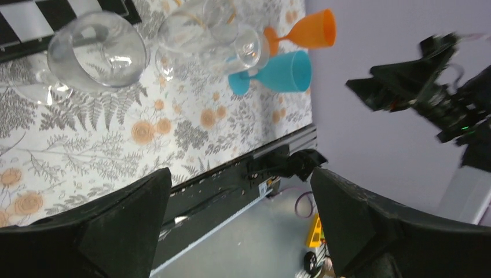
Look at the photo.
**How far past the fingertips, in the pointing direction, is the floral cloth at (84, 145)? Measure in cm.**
14.1

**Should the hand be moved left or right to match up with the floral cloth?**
left

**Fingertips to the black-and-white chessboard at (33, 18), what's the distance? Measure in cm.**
32.4

